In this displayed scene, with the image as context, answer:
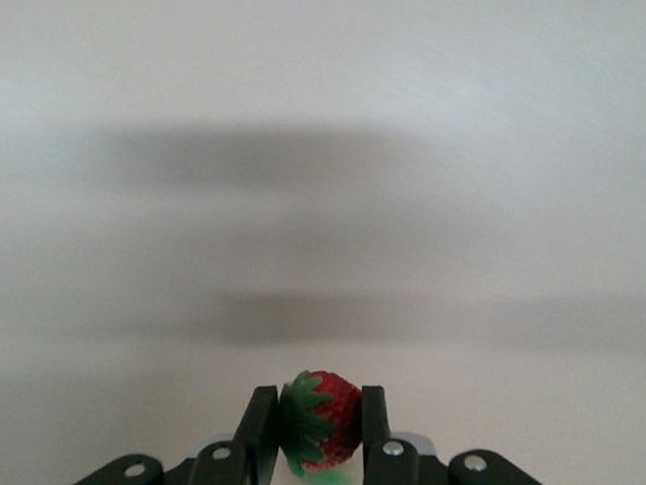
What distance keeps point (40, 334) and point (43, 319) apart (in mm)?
10

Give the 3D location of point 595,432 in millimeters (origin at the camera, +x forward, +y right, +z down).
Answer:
(265, 158, 111)

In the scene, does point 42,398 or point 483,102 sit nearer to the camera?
point 483,102

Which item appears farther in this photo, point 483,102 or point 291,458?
point 483,102

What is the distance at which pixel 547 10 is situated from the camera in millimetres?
214

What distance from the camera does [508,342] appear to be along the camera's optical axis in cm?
25.7

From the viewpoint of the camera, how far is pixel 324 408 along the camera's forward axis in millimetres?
147

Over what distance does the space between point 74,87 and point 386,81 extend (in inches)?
6.20

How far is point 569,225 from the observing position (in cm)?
23.7

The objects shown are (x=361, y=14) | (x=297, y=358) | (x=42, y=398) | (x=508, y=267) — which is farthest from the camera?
(x=42, y=398)

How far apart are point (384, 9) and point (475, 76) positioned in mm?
54

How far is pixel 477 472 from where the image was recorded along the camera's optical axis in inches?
4.07

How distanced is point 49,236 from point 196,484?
0.688 feet

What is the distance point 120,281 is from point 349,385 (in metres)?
0.168

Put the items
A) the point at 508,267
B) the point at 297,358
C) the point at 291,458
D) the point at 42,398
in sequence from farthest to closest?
the point at 42,398 → the point at 297,358 → the point at 508,267 → the point at 291,458

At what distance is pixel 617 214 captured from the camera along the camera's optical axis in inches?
9.17

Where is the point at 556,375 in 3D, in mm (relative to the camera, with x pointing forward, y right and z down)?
(259, 131, 75)

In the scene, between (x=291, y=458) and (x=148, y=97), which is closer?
(x=291, y=458)

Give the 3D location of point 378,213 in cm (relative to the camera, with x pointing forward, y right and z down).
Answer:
(24.5, 2.9, -1.5)

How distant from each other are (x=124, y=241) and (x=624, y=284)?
270 mm

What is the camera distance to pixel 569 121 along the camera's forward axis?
0.224 metres

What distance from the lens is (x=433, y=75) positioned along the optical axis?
8.89 inches

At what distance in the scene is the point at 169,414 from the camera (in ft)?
0.944
